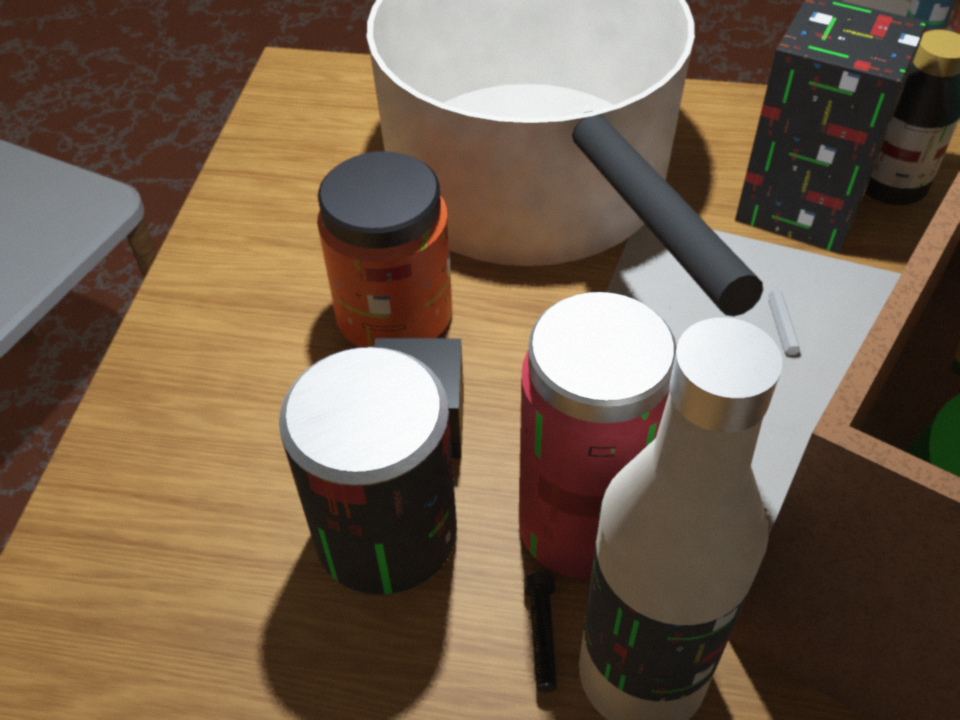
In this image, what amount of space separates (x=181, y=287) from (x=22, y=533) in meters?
0.184

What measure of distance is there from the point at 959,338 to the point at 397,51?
0.401 metres

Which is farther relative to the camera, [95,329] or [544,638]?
[95,329]

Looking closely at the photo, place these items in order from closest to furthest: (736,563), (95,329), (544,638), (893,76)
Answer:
(736,563), (544,638), (893,76), (95,329)

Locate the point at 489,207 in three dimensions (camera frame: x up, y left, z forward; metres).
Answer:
(0.093, -0.006, 0.598)

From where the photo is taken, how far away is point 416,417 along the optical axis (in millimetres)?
423

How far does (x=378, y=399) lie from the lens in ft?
1.408

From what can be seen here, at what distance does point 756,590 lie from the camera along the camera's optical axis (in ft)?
1.406

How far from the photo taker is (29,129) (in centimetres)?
204.8

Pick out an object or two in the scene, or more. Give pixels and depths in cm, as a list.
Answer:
- bottle (920,123): 61.3 cm
- can (373,467): 40.7 cm

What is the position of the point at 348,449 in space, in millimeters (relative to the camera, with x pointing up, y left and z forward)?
(-38, 55, 413)

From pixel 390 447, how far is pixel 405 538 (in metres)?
0.057

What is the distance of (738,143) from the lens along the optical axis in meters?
0.708

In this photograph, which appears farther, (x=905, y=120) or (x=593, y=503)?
(x=905, y=120)

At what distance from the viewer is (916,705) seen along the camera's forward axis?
416 millimetres

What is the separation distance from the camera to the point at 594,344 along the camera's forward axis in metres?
0.398

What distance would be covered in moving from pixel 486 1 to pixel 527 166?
192mm

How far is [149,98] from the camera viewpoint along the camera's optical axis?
210.8cm
